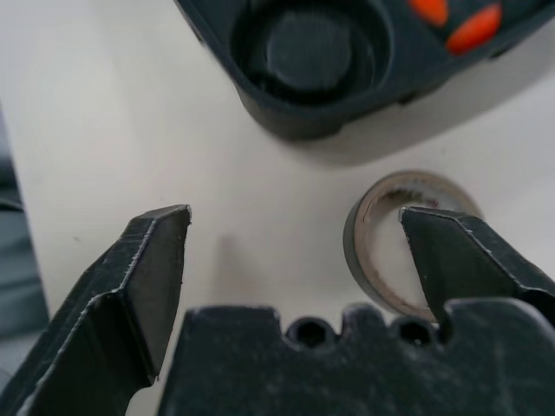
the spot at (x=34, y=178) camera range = 132 millimeters
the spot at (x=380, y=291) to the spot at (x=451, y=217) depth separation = 32 millimeters
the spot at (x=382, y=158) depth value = 132 millimeters
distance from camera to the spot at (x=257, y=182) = 131 millimeters
